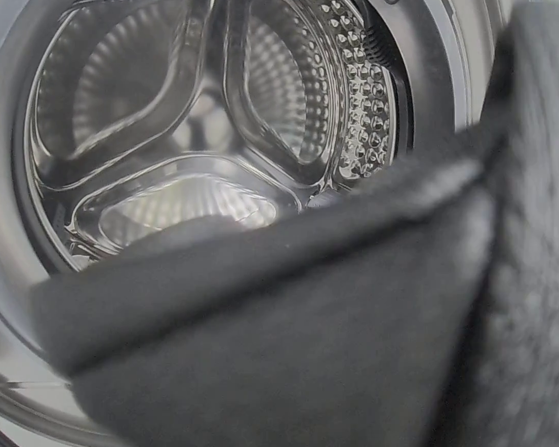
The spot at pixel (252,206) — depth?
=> The depth is 51cm.
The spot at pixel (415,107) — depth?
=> The depth is 20cm.
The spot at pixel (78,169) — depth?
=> The depth is 35cm.
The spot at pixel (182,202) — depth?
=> The depth is 45cm.
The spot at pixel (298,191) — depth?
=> The depth is 51cm.
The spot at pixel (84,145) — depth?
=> The depth is 34cm.
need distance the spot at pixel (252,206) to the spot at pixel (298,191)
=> Straight line: 9cm.
